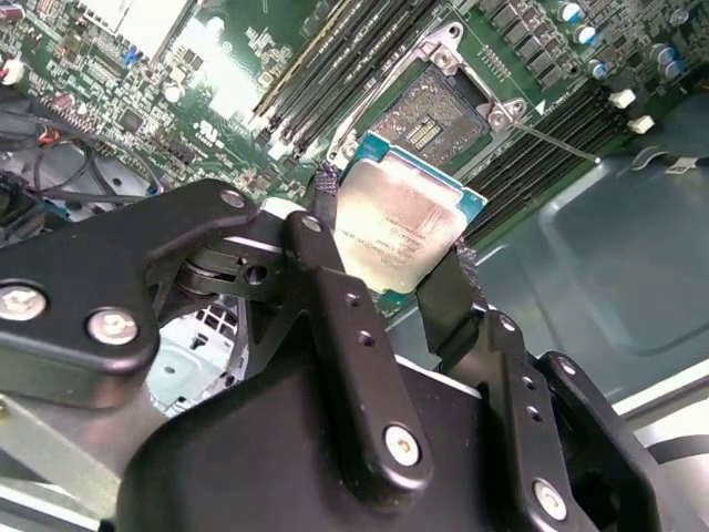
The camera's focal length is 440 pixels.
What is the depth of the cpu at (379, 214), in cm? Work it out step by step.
Physical size ~ 4.2 cm
Opposite edges: (338, 189), (444, 253)
Size in pixels = sqrt((444 - 338)**2 + (253 - 189)**2) = 124 px
Depth = focal length * physical size / size in pixels = 440 * 4.2 / 124 = 14.9 cm
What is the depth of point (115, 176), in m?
0.293
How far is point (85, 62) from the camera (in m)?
0.241
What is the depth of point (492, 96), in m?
0.239
